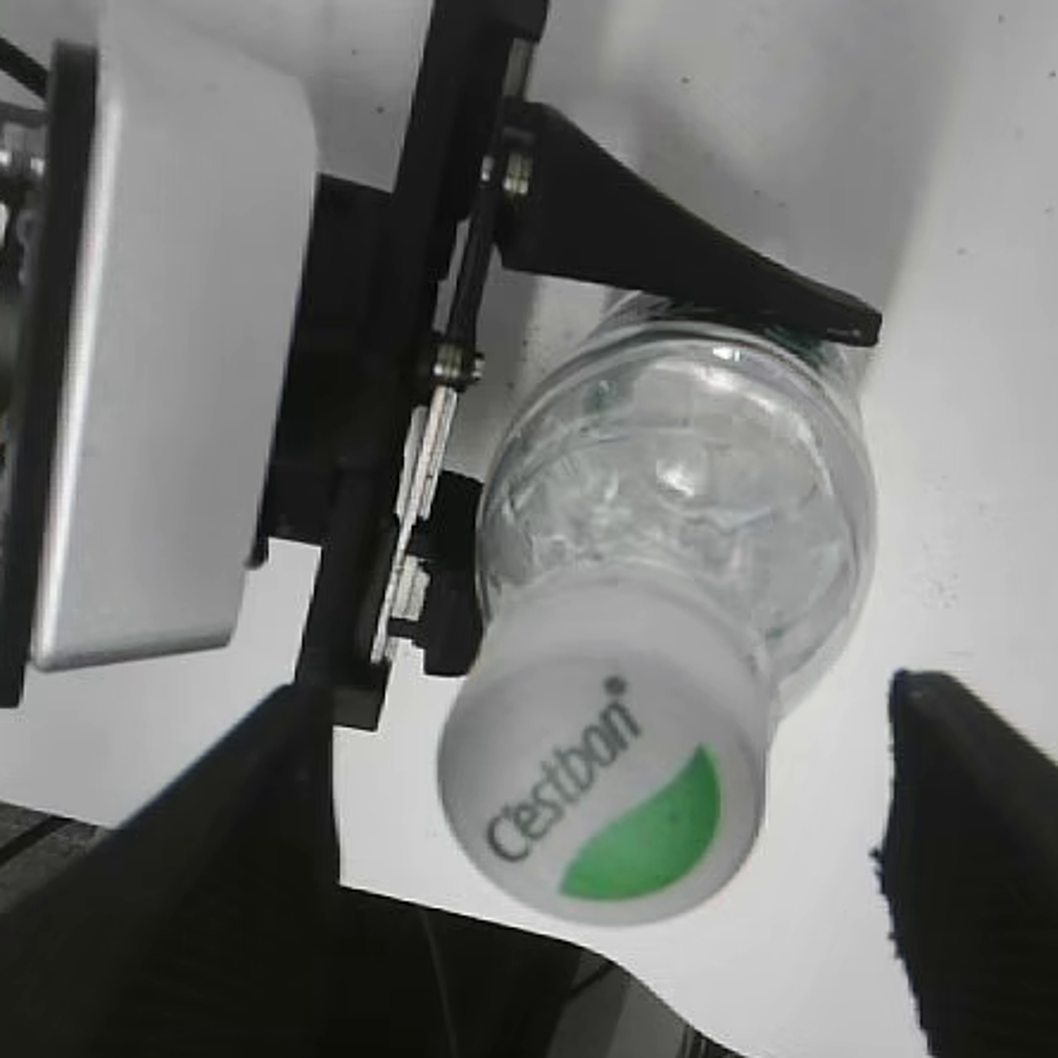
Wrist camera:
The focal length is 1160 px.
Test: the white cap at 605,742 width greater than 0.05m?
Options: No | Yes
No
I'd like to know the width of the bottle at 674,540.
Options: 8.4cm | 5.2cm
5.2cm
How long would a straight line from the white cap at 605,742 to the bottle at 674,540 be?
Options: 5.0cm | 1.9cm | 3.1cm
5.0cm
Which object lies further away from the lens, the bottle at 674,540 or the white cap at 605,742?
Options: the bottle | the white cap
the bottle
